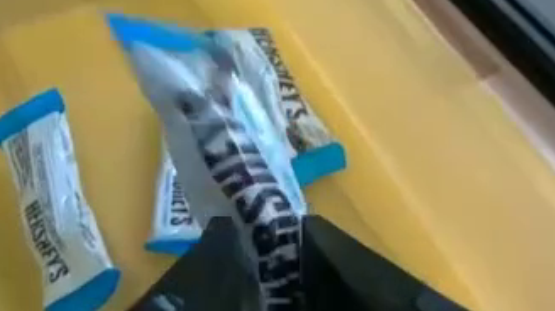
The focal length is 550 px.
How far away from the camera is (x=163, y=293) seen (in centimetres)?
7.0

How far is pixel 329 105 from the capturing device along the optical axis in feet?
0.874

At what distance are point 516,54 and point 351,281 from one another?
255 millimetres

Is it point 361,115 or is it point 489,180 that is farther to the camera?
point 361,115

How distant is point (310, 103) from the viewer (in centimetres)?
26.4

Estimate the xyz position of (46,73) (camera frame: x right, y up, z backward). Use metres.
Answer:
(-0.106, 0.038, -0.244)

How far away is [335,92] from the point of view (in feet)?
0.885

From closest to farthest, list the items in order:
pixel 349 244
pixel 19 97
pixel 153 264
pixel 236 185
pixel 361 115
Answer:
pixel 349 244, pixel 236 185, pixel 153 264, pixel 19 97, pixel 361 115

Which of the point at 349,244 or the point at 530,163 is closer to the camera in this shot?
the point at 349,244

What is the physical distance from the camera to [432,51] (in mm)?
218

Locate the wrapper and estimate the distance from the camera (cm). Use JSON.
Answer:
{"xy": [271, 249], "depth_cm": 10.8}

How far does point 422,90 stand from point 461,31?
0.092 meters

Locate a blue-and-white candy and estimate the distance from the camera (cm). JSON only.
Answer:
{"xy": [217, 120], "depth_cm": 12.3}

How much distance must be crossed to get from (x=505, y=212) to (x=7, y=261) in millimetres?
188

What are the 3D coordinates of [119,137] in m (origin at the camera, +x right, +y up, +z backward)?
(-0.068, 0.008, -0.233)

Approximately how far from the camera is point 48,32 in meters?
0.255

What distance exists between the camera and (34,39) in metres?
0.251

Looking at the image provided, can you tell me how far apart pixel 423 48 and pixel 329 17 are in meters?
0.058

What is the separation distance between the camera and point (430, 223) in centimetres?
24.4
